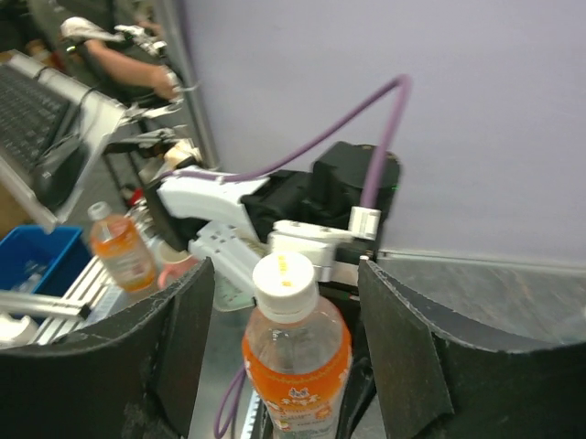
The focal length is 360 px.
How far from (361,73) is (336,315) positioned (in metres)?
0.487

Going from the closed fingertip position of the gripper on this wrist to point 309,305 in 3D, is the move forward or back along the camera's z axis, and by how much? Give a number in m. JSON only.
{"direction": "forward", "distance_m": 0.026}

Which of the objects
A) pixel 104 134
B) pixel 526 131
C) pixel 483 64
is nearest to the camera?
pixel 104 134

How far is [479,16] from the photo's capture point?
496mm

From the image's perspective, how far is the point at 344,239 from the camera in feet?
0.716

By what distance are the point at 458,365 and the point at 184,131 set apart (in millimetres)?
706

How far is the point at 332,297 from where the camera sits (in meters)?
0.249

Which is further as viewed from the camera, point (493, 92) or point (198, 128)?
point (198, 128)

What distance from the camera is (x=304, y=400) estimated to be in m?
0.196

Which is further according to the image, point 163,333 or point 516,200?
point 516,200

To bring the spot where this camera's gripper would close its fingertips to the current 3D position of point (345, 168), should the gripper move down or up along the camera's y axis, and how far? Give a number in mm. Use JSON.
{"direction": "up", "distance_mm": 61}

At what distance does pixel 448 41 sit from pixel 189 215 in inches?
17.78

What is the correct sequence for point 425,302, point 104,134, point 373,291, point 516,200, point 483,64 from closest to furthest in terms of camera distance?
point 425,302, point 373,291, point 104,134, point 483,64, point 516,200

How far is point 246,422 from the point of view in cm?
54.5

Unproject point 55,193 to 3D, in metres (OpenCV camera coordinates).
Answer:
(-0.311, -0.036, 0.467)

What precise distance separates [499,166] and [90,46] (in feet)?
3.646

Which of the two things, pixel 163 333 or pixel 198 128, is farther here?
pixel 198 128

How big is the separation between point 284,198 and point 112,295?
0.574 meters

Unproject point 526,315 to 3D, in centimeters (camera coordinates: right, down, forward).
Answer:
(42.2, 17.0, 63.5)

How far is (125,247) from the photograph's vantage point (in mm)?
678

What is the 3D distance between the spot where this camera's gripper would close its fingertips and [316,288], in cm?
3.4

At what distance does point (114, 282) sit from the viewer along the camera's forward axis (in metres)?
0.727

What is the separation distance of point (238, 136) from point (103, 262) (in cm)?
35.8

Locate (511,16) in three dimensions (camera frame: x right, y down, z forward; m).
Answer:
(0.303, -0.280, 0.487)

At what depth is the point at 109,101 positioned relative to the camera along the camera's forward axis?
49.1 cm

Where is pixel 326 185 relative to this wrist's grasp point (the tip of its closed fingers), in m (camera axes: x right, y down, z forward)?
(0.031, -0.050, 0.147)

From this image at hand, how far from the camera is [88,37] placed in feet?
3.351
